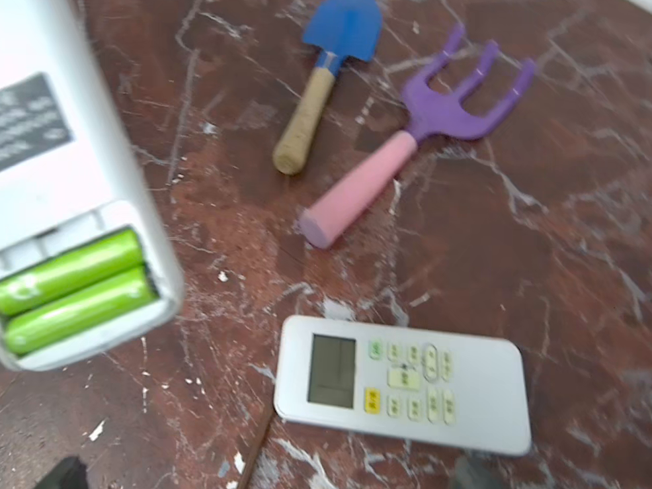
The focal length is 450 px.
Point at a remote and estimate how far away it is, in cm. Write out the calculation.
Location: (405, 382)
Endpoints: (277, 367), (526, 399)
Apparent span = √((526 − 277)² + (399 − 367)²) = 251 px
Real span ≈ 13.1 cm
Depth = focal length × real span / apparent span = 450 × 13.1 / 251 = 23.5 cm
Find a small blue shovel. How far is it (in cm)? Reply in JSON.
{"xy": [343, 27], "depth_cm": 39.1}
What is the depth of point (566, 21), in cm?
38.2
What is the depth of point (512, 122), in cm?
33.8
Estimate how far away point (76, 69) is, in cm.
11.3
